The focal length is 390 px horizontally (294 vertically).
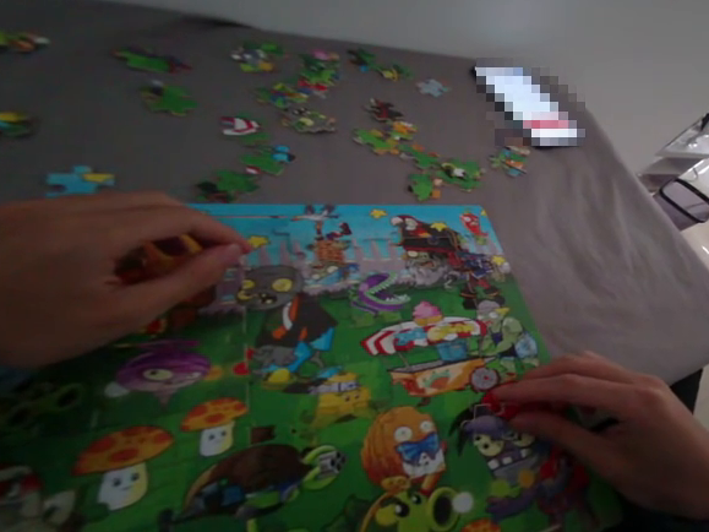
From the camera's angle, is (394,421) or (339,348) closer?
(394,421)

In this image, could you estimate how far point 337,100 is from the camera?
37.6 cm

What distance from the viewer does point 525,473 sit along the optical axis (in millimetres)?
210

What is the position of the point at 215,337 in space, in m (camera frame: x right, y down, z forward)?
(-0.066, 0.049, 0.252)

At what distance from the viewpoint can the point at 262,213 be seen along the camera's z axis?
1.003ft

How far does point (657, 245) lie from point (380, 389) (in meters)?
0.318

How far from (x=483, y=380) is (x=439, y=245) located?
13.5 cm

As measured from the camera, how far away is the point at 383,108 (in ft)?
1.243

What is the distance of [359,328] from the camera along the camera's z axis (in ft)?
0.846

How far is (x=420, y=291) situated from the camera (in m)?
0.277

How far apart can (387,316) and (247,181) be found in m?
0.160

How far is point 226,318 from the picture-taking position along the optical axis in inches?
10.18

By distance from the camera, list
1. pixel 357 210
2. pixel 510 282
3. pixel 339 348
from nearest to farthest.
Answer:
pixel 339 348 < pixel 510 282 < pixel 357 210

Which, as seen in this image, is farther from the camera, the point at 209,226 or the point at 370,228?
the point at 370,228

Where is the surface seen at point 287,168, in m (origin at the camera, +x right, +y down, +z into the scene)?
(-0.044, -0.097, 0.328)

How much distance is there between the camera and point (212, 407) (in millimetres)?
231

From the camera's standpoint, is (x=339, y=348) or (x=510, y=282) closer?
(x=339, y=348)

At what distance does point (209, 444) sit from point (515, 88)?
485 millimetres

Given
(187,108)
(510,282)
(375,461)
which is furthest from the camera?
(187,108)

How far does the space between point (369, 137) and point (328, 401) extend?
0.275m

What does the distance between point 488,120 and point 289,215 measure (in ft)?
0.833

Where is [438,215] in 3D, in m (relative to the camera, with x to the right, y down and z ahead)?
(0.066, -0.054, 0.315)

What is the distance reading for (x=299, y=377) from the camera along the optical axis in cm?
24.1
